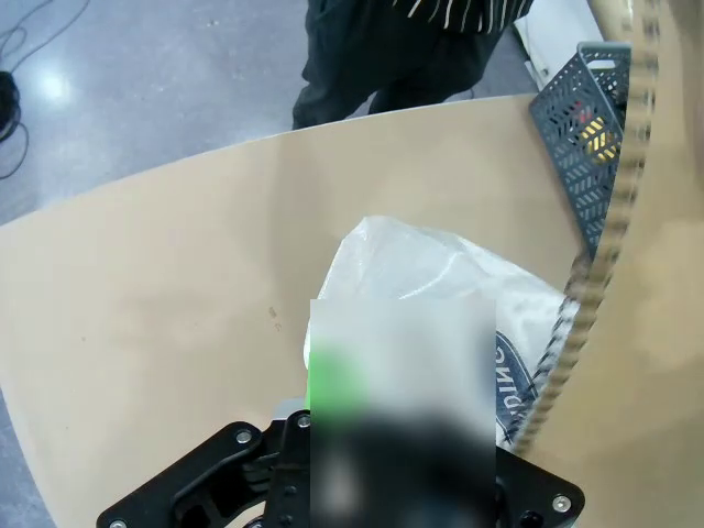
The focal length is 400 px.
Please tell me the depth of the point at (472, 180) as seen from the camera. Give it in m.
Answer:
0.419 meters
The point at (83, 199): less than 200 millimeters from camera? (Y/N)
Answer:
N
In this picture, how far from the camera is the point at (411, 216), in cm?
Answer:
40.0 centimeters
